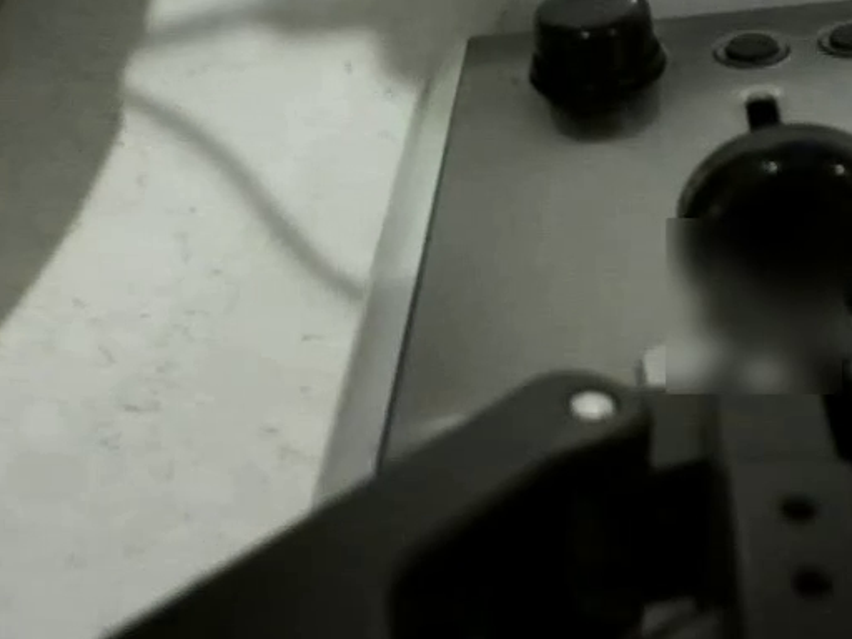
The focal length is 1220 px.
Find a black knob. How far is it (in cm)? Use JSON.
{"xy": [596, 45], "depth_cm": 25.0}
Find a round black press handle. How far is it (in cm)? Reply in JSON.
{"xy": [806, 190], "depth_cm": 16.7}
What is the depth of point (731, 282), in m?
0.15
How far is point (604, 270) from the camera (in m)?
0.21
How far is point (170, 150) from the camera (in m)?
0.34
